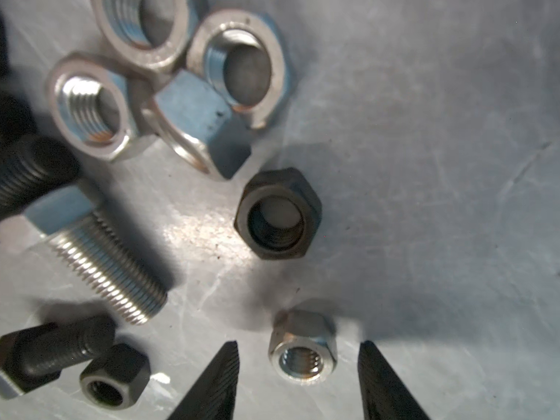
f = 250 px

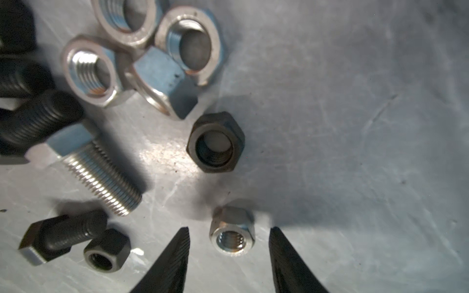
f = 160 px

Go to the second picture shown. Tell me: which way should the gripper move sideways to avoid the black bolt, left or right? right
